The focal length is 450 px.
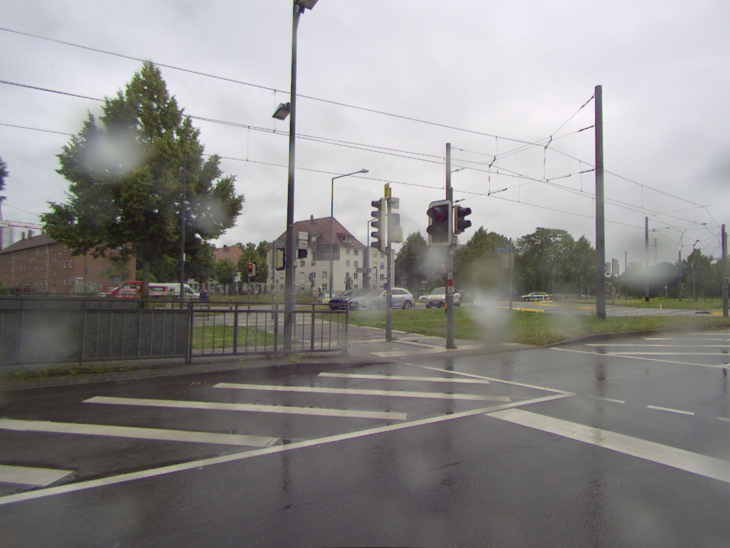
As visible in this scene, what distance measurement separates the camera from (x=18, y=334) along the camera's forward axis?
240 inches

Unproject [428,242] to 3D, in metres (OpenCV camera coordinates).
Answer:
(1.44, -0.69, 10.07)

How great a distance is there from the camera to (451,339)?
11401mm

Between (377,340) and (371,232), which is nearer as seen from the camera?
(377,340)

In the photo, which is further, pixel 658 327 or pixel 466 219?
pixel 658 327

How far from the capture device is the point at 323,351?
27.7 feet

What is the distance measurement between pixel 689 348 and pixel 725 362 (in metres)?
1.70

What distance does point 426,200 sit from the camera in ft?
32.8

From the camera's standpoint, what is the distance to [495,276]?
7746 cm

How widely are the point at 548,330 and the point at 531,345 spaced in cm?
159

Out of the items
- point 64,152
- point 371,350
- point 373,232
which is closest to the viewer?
point 371,350

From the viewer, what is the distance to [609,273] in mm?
35313

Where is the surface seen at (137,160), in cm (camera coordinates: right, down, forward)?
(-1254, -600, 2512)

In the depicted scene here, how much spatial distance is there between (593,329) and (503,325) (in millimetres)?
3113

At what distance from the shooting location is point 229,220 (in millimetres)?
32154

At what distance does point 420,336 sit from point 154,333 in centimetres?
687

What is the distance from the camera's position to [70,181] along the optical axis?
95.4ft

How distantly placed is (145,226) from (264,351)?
969 inches

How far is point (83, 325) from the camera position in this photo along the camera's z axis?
21.2ft

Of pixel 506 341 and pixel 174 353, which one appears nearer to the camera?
pixel 174 353

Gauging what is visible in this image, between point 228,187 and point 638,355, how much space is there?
1087 inches

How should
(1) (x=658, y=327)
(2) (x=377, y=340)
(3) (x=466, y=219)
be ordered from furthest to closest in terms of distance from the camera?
(1) (x=658, y=327) → (2) (x=377, y=340) → (3) (x=466, y=219)

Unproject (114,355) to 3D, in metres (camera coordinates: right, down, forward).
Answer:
(-3.65, 1.15, 6.64)
